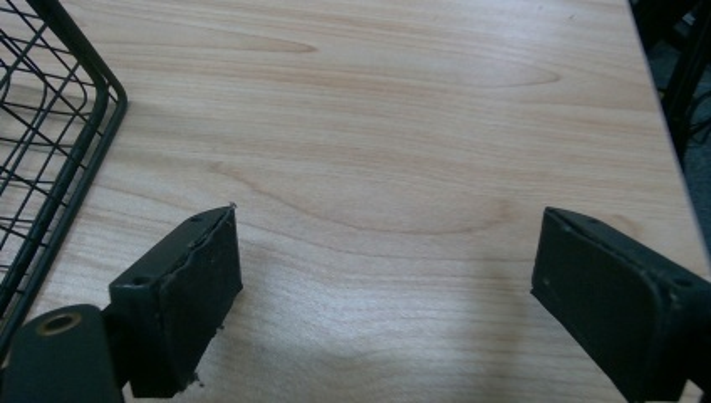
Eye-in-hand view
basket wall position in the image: (83, 126)
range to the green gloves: green gloves not found
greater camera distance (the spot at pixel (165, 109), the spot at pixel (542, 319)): the spot at pixel (165, 109)
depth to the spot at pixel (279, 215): 11.3 centimeters
